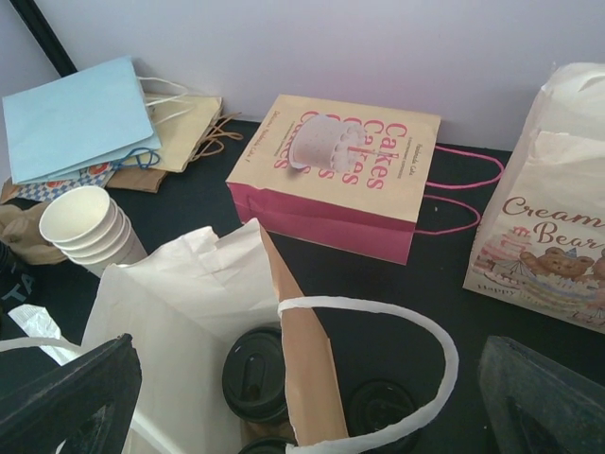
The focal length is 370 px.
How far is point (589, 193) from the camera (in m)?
0.31
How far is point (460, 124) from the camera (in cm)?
66.4
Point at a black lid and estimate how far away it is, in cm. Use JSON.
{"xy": [255, 366], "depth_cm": 35.6}
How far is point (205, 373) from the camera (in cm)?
35.6
